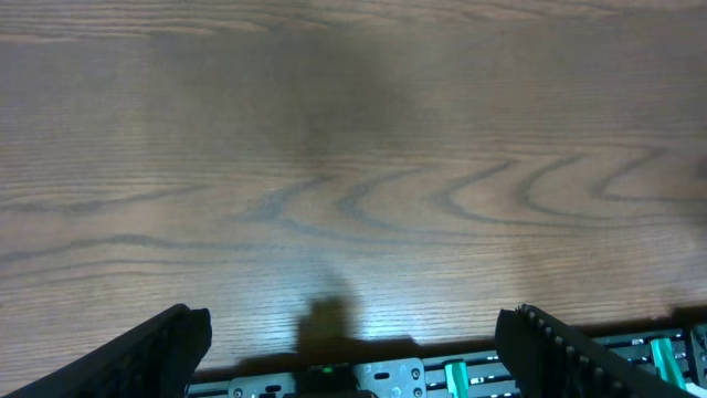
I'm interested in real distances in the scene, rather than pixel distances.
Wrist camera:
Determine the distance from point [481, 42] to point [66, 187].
50.9 centimeters
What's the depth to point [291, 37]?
42.6 centimeters
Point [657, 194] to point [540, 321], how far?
48.2 centimeters
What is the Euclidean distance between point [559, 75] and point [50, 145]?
60.3 centimeters
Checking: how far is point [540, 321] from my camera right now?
8.0 centimeters
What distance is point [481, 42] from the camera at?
44.0 centimeters
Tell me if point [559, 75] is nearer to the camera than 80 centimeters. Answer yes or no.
Yes
